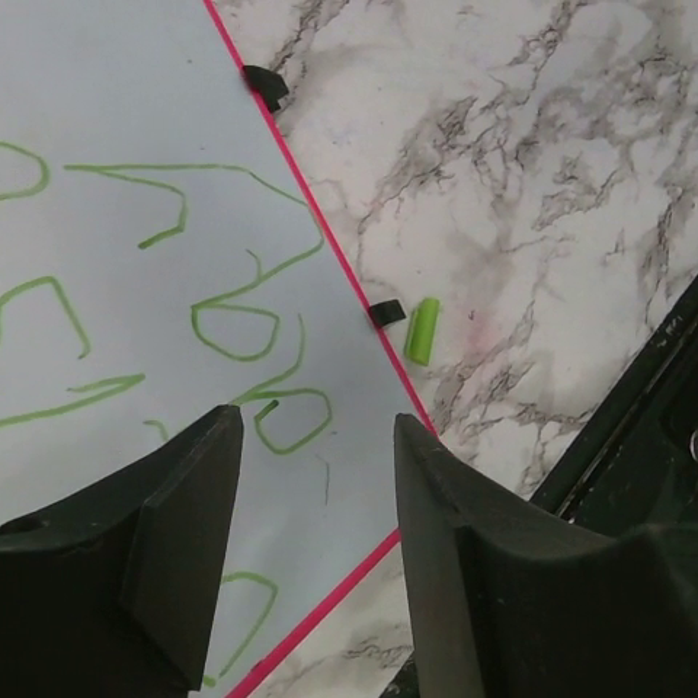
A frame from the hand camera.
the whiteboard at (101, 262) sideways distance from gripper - 9cm to the left.
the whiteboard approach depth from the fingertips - 9cm.
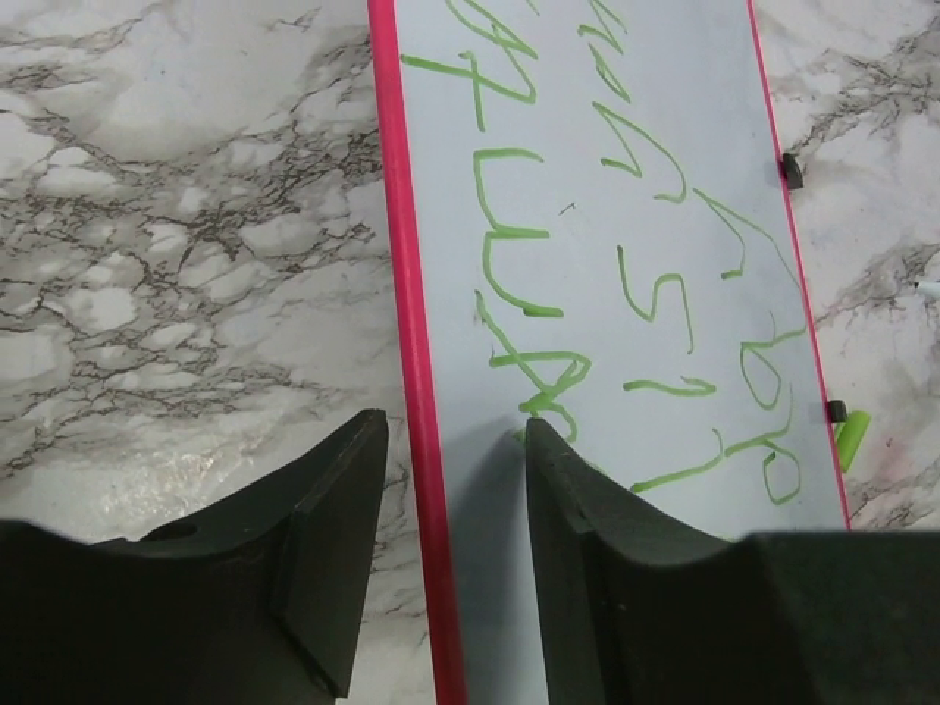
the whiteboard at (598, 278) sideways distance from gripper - 5cm to the right.
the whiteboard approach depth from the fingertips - 6cm.
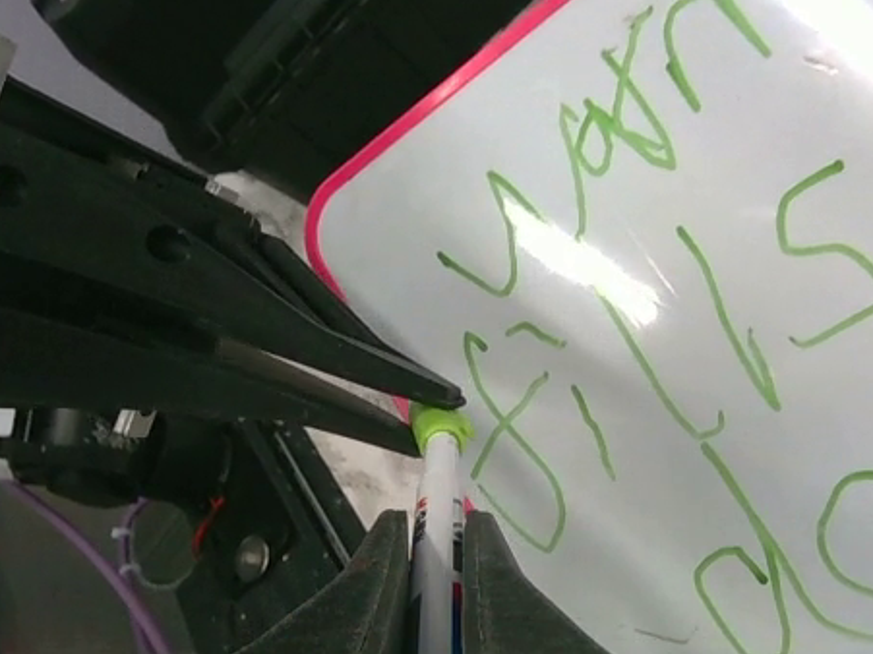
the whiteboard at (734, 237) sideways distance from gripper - 9cm to the right.
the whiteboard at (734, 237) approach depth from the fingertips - 12cm.
